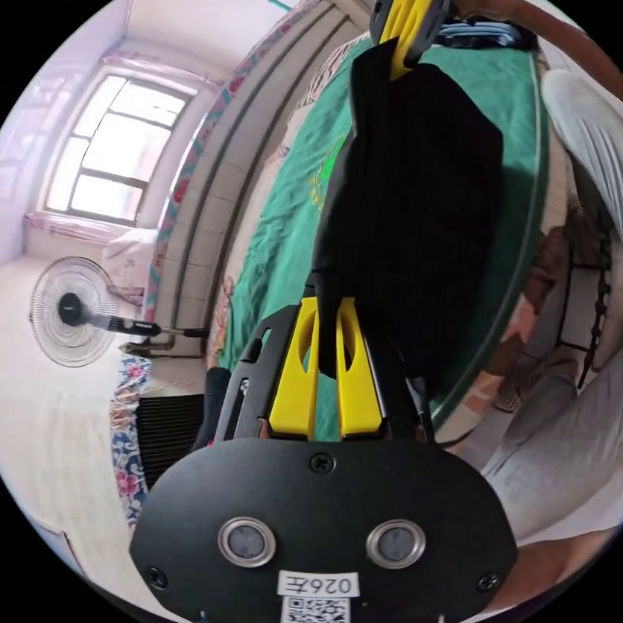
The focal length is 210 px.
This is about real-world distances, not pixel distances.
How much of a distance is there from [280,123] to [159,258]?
4.715ft

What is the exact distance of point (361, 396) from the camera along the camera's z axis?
0.234 feet

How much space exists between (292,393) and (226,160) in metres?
1.78

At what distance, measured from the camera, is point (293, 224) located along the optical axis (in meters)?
0.73

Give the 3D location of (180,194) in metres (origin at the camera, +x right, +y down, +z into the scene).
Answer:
(-0.943, -0.809, 1.189)

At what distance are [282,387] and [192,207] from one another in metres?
1.68

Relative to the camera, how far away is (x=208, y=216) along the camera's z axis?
1394 millimetres

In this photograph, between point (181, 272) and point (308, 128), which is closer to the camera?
point (308, 128)

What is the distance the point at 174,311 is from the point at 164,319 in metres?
0.10

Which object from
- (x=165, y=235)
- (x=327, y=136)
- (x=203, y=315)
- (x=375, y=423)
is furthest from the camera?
(x=203, y=315)

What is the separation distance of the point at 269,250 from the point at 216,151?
112.6cm

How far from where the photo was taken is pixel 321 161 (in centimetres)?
64.2

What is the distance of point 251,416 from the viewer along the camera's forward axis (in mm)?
66

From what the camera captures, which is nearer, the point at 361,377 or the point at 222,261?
the point at 361,377

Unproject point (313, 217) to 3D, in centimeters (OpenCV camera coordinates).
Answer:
(0.2, -30.6, 64.2)

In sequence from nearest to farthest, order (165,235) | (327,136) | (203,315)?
(327,136), (165,235), (203,315)

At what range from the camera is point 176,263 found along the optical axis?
1397 mm

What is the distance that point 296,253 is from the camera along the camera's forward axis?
0.69m

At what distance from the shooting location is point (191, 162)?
1119 millimetres

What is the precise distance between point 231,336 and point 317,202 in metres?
0.73

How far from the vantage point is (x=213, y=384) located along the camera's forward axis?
569 millimetres

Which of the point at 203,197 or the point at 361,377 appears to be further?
the point at 203,197

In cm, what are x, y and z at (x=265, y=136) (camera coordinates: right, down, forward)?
(-40.6, -141.1, 132.9)
